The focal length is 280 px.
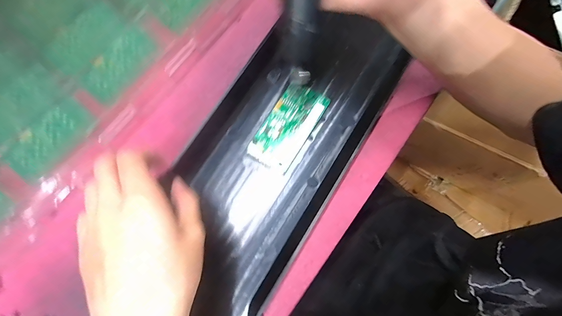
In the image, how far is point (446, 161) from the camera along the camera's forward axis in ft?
2.23

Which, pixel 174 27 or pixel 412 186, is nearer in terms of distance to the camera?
pixel 174 27

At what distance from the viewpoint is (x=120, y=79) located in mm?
315

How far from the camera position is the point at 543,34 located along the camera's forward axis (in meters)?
0.55

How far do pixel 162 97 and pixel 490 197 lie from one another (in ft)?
2.88

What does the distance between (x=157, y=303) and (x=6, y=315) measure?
222 millimetres

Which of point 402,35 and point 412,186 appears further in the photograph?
point 412,186

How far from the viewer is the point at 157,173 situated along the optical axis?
243 millimetres

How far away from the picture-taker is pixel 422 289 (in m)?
0.39

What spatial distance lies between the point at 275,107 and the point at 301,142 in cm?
4.8

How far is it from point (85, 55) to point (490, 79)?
421 millimetres

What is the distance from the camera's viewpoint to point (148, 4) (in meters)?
0.33

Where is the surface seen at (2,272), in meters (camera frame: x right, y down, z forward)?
(-0.274, 0.113, 0.274)

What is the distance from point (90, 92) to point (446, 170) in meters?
0.79

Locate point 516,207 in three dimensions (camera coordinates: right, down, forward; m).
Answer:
(0.638, 0.134, 0.752)

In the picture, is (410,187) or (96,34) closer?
(96,34)

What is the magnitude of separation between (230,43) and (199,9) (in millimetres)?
59

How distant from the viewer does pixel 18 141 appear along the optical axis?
295 mm

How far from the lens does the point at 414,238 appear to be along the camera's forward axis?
0.43 m

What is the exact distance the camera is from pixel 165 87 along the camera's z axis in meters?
0.31

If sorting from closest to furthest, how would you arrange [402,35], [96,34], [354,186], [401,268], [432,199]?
[402,35] < [354,186] < [96,34] < [401,268] < [432,199]

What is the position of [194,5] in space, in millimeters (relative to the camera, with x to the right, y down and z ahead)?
(-104, -184, 337)

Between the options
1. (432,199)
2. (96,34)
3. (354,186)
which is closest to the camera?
(354,186)
